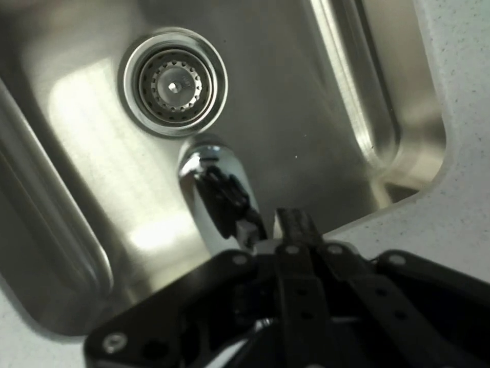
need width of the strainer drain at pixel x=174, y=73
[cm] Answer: 11.7 centimetres
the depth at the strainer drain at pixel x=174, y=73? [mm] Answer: 433 millimetres
